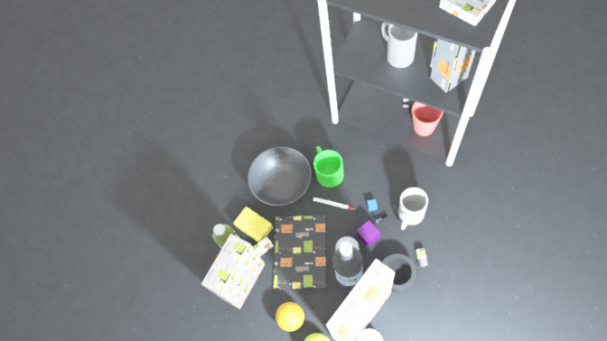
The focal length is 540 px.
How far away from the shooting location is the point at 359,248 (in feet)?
5.173

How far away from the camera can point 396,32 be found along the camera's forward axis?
1432mm

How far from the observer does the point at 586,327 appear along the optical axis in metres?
1.427

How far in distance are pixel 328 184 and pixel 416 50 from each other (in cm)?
46.4

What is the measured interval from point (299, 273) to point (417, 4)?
0.796 metres

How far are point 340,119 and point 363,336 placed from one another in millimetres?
687

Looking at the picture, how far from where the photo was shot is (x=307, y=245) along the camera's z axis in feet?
5.207

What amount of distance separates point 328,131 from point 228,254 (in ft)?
1.863

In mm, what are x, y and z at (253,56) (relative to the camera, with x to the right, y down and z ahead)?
(-173, -393, 1885)

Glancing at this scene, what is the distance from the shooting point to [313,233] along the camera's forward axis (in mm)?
1600

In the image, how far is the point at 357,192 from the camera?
1.646 meters

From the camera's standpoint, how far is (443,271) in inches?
60.00

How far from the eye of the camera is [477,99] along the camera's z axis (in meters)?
1.614

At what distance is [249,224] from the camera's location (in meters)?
1.600

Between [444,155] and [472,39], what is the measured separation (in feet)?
1.832

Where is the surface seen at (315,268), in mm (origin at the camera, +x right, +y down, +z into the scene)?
(35, 283, 1558)

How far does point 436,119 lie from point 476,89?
1.319 feet

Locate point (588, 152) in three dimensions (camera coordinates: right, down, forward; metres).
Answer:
(0.846, -0.054, 1.619)
